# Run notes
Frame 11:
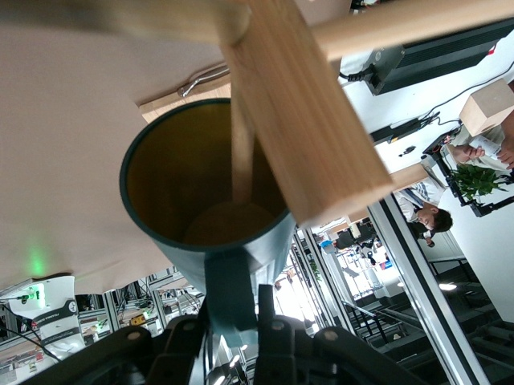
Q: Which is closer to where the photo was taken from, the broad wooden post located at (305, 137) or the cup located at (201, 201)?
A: broad wooden post
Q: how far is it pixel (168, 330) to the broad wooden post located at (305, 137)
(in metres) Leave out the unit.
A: 0.096
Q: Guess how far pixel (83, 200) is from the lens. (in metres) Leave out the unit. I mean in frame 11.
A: 0.640
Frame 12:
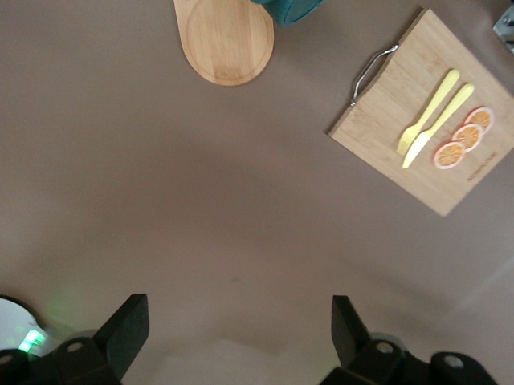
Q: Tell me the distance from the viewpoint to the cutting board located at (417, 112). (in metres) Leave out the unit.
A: 0.541
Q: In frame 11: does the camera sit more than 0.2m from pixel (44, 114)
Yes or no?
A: yes
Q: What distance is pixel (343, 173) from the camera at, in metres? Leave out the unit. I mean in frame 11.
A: 0.065
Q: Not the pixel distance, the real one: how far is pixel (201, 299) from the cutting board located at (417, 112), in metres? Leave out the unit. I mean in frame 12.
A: 0.573
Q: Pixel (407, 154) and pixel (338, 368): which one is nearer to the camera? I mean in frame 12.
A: pixel (338, 368)
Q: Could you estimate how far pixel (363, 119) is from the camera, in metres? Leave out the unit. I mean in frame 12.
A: 0.535
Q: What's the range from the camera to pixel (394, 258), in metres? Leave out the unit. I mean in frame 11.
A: 0.501
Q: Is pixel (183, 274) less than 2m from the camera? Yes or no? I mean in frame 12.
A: yes
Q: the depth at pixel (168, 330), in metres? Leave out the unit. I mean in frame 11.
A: 0.121
